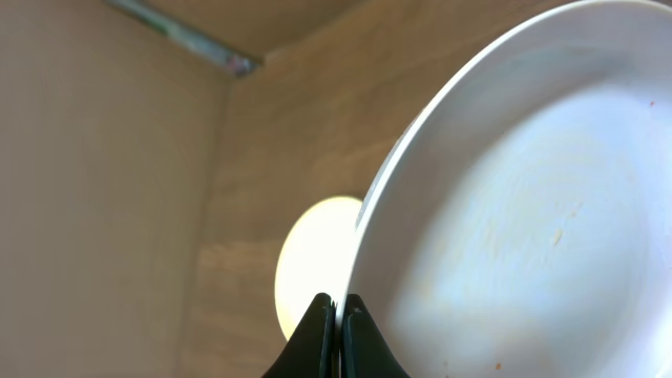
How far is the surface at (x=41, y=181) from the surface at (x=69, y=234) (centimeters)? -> roughly 9 cm
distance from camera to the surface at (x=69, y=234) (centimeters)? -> roughly 54 cm
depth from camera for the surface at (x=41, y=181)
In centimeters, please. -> roughly 53 cm
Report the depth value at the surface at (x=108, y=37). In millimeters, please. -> roughly 625 mm
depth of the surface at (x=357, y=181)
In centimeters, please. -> roughly 43 cm
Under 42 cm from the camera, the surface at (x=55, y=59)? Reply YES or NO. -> NO
